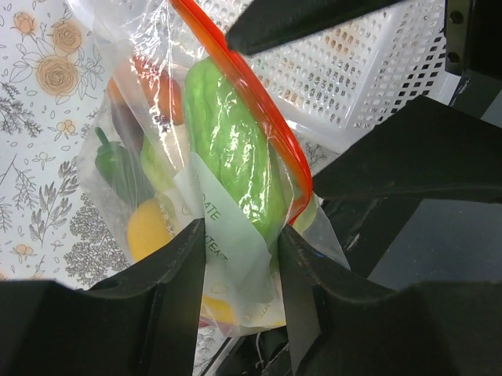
* **the food at [227, 137] grip opening:** 3 cm
* **the food at [227, 137] length estimate:** 8 cm
* **depth of the food at [227, 137]:** 14 cm
